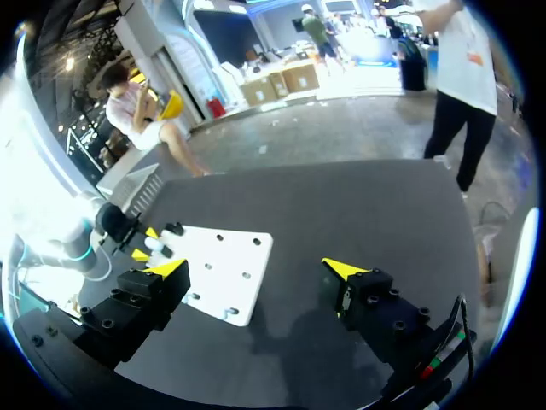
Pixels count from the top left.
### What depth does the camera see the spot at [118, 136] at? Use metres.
Roughly 2.502 metres from the viewpoint.

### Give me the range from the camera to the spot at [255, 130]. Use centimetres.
Maybe 234.8 centimetres.

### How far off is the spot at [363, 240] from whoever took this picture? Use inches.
The camera is 9.1 inches from the spot at [363, 240].

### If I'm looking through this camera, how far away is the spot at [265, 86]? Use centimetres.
Somewhere near 248.5 centimetres.

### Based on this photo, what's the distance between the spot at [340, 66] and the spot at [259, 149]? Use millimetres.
Estimated: 2432 millimetres.

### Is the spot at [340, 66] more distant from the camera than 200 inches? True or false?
False.

